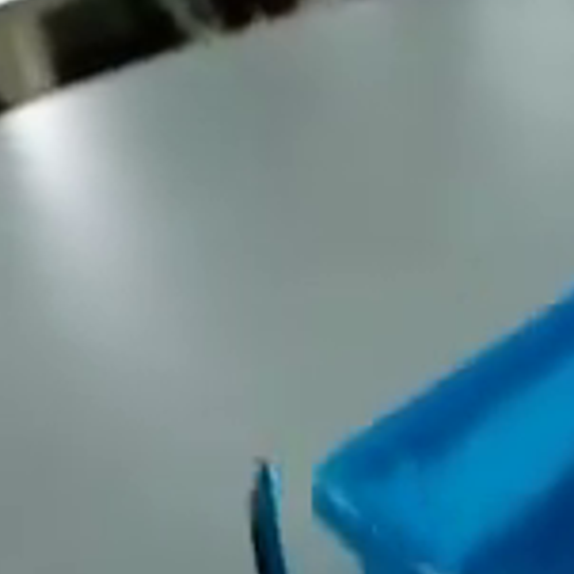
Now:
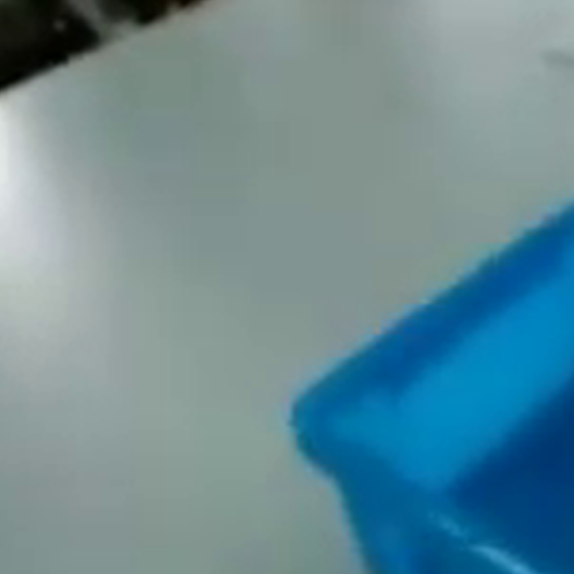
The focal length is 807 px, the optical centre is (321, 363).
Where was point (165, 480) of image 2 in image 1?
[294, 425]
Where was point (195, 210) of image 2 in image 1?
[314, 195]
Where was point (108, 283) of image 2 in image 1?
[230, 251]
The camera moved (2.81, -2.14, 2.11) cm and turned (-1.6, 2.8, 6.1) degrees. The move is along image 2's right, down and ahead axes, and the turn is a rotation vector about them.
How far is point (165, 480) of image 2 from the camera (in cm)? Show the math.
Same point in image 1: (294, 425)
Lens distortion: small
With the camera's turn undone = (294, 425) rotated by (1.6, -2.8, -6.1) degrees = (260, 407)
Disparity in x = 260 - 165 = 95 px
Pixels from centre = 260 - 321 = -61 px
Depth = (focal length * move right - pixels from centre * move ahead) / disparity = (807 * 2.81 - (-61) * 2.11) / 95 = (2267.67 - (-128.71)) / 95 = 2396.38 / 95 = 25.2 cm
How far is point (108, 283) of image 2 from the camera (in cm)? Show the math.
Same point in image 1: (230, 251)
Lens distortion: too large to triangulate
Depth ~ 35.1 cm
